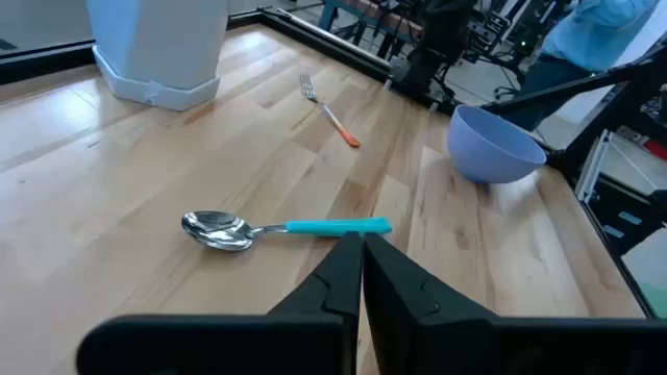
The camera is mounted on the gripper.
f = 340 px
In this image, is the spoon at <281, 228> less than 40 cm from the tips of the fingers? yes
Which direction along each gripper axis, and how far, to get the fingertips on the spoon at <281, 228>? left 5.7 cm, down 7.3 cm, forward 16.3 cm
